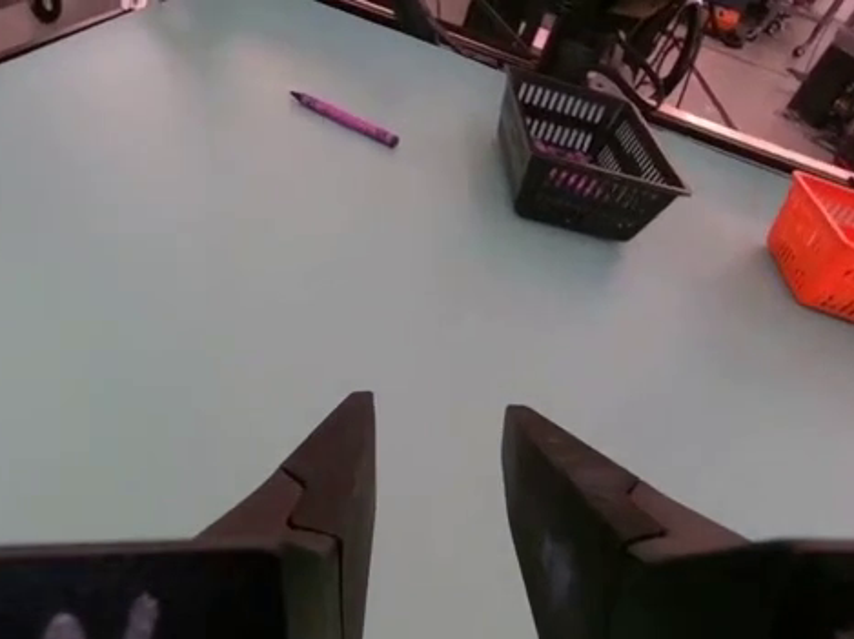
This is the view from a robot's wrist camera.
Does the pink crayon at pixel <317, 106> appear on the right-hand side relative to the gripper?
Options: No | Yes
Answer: No
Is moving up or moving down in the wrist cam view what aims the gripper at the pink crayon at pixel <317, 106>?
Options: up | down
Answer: up
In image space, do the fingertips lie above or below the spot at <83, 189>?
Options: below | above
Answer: below
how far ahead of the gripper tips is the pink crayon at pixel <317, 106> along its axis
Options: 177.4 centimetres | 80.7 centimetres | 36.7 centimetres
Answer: 36.7 centimetres
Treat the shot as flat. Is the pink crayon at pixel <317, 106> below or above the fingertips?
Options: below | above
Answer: above
